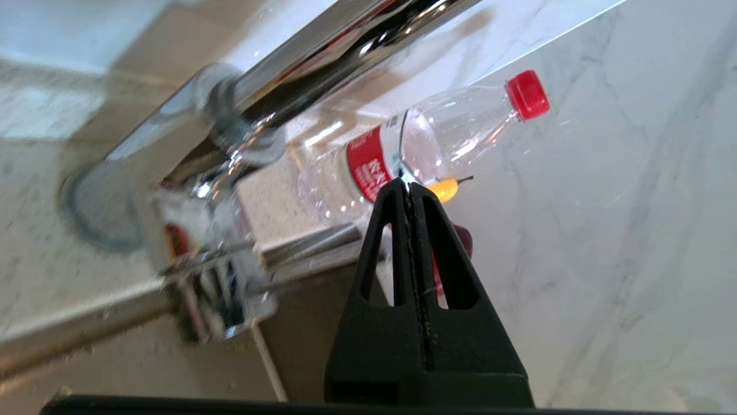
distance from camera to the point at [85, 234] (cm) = 18
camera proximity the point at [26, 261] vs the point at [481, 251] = point at [26, 261]
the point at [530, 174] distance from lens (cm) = 45
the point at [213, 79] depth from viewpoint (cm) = 15
